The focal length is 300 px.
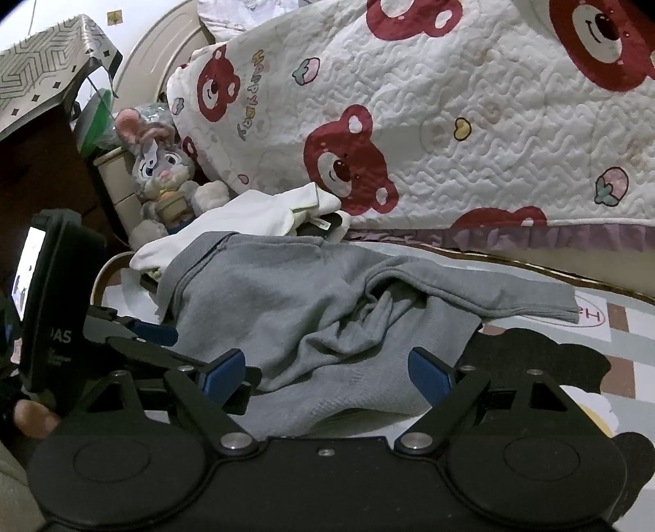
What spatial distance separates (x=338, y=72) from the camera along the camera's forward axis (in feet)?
1.632

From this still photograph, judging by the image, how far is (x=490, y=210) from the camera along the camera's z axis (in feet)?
1.541

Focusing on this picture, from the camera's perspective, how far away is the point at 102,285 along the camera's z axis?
595 millimetres

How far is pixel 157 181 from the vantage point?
0.753 meters

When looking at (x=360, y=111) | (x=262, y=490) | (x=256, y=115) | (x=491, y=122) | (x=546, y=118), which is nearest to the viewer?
(x=262, y=490)

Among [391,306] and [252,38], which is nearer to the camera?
[391,306]

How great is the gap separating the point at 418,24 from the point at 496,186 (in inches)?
12.04

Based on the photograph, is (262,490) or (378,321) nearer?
(262,490)

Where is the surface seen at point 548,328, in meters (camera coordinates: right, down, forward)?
(0.318, 0.068, 0.360)

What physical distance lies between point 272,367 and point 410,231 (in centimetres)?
40.1

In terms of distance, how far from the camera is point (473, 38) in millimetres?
325

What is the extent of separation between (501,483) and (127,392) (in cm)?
9.0

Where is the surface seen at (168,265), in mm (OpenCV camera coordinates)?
(-251, -24, 447)

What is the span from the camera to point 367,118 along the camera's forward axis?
518 mm

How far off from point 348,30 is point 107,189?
836 millimetres

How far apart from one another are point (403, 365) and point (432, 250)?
0.323 m

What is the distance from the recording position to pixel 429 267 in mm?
427

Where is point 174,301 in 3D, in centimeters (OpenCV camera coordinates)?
(-24.5, 3.4, 45.4)

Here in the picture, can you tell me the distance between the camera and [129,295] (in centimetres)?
62.0

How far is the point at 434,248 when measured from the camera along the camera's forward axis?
582 millimetres

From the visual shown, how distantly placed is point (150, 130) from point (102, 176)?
0.758 feet

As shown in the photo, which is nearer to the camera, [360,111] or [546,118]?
[546,118]

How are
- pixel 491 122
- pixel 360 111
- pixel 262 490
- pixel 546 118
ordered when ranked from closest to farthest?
1. pixel 262 490
2. pixel 546 118
3. pixel 491 122
4. pixel 360 111
